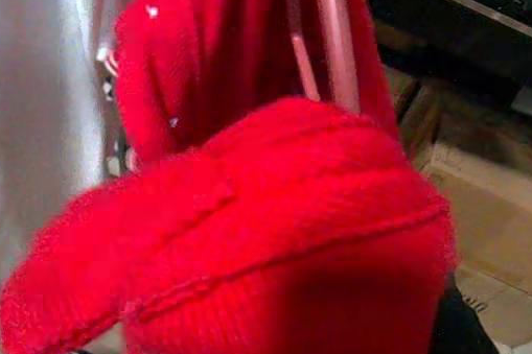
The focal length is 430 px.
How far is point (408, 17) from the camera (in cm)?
49.3
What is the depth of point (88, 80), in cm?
32.9
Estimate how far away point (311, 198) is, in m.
0.053
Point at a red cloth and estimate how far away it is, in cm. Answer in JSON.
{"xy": [270, 262], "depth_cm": 5.1}
